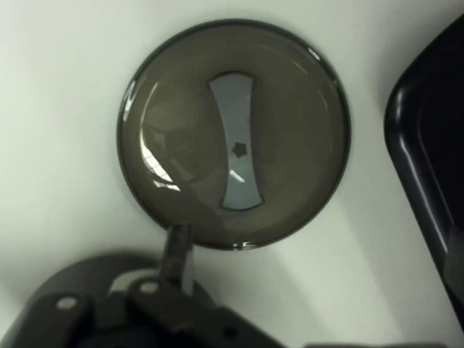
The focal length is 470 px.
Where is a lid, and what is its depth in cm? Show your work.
Pixel: (234, 136)
Opposite edges: (118, 134), (349, 134)
Size in pixels = 349 − 118 = 231 px
Physical size ≈ 11.0 cm
Distance = focal length × physical size ÷ size in pixels = 470 × 11.0 ÷ 231 = 22.4 cm
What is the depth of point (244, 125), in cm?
21.6
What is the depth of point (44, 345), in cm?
9.4
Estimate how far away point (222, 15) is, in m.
0.212
